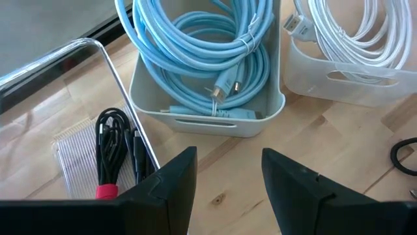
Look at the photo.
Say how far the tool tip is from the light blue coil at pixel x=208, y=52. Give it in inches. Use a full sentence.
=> The light blue coil at pixel x=208, y=52 is located 4.5 in from the end effector's fingertips.
